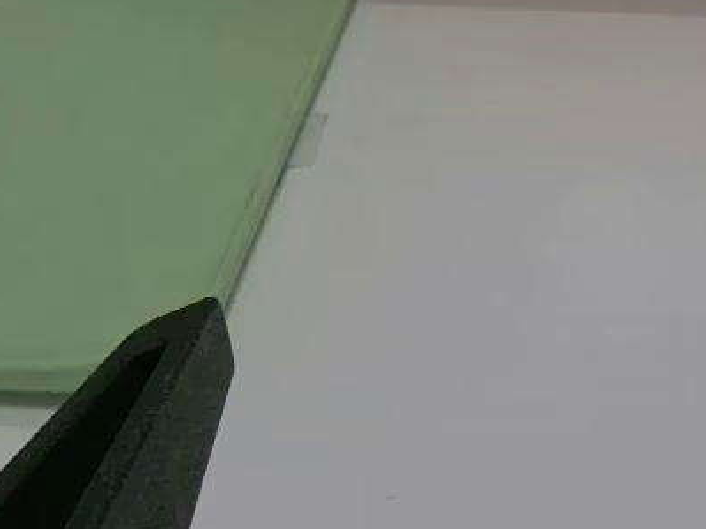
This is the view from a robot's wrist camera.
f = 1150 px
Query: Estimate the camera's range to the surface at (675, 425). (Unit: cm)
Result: 24.9
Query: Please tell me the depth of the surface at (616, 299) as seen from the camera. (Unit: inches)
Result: 11.2
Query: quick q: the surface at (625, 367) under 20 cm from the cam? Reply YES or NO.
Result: NO.
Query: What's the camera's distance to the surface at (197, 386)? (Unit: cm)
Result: 11.4
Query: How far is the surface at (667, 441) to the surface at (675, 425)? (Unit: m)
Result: 0.006
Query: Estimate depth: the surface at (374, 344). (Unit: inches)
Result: 11.0
